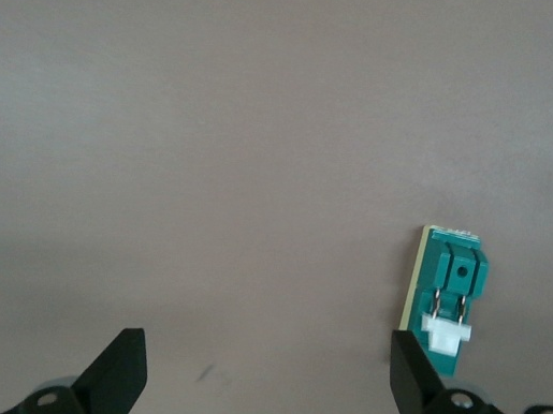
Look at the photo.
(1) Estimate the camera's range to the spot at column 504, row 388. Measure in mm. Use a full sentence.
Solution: The camera is separated from the spot at column 504, row 388 by 374 millimetres.
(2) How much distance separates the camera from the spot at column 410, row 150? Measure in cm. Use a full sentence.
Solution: Along the camera's viewing axis, the spot at column 410, row 150 is 37.0 centimetres out.
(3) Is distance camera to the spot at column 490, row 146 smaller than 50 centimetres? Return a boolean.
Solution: true
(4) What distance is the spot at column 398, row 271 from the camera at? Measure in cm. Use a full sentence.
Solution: From the lens, the spot at column 398, row 271 is about 37.2 centimetres away.
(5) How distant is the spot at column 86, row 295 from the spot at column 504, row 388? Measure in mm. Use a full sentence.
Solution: From the spot at column 504, row 388 to the spot at column 86, row 295 it is 384 millimetres.
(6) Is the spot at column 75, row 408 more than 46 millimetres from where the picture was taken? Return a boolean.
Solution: true
